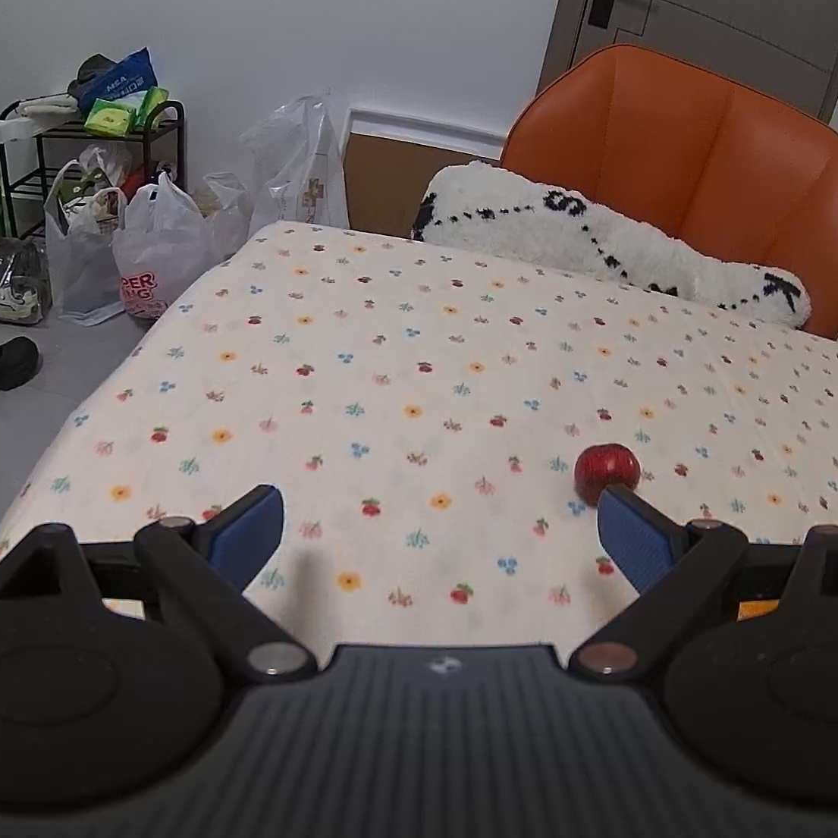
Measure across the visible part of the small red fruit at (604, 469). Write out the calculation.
Physical span ~ 2.6 cm
Opposite edges: (574, 483), (635, 457)
Span in pixels = sqrt((635 - 574)**2 + (483 - 457)**2) = 66 px
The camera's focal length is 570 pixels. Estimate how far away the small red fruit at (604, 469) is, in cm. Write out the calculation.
Depth = focal length * physical span / span in pixels = 570 * 2.6 / 66 = 22.5 cm
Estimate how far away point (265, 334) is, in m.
0.266
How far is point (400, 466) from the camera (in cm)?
21.7
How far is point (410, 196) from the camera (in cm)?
150.3
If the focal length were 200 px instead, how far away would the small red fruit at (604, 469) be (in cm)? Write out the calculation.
Depth = focal length * physical span / span in pixels = 200 * 2.6 / 66 = 7.9 cm
